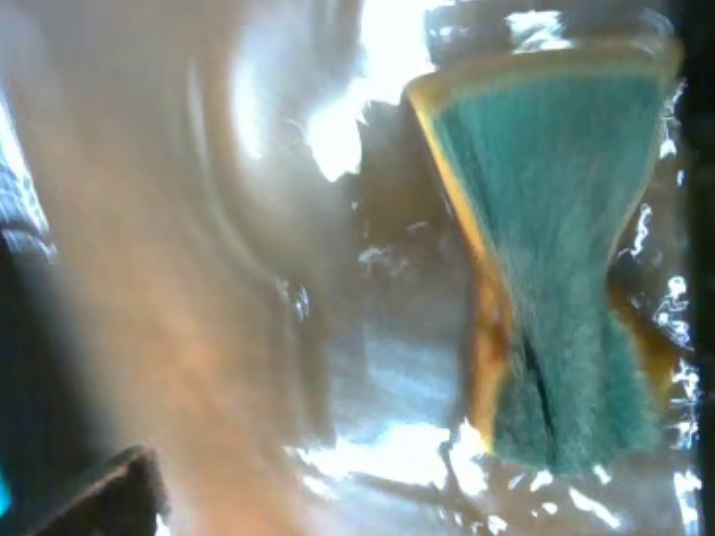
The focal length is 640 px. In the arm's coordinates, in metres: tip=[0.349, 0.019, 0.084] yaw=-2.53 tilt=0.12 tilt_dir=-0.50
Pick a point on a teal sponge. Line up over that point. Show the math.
Teal sponge: pixel (557, 253)
Going straight down, the gripper lands at: (462, 275)
Offset right in the image ≈ 0.023 m
Offset up in the image ≈ 0.017 m
Image right, in the arm's axes = (cos(yaw), sin(yaw)) = (cos(-2.53), sin(-2.53)) = (-0.819, -0.574)
Image up, in the arm's axes = (-sin(yaw), cos(yaw)) = (0.574, -0.819)
Move = offset right × image right + offset up × image up = 0.023 × (-0.819, -0.574) + 0.017 × (0.574, -0.819) = (-0.009, -0.027) m
New position = tip + move = (0.349, 0.019) + (-0.009, -0.027) = (0.340, -0.008) m
Distance to move = √((-0.009)² + (-0.027)²) = 0.028 m
Lined up before the move (within 0.02 m)? 0.028 ≥ 0.02, so no
